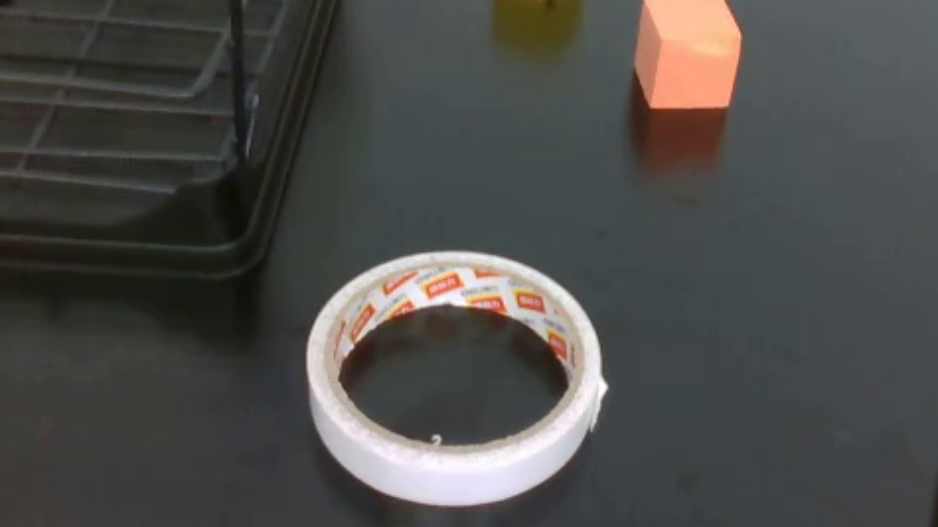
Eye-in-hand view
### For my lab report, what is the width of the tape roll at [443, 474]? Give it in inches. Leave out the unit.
3.6

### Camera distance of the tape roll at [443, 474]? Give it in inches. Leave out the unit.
13.8

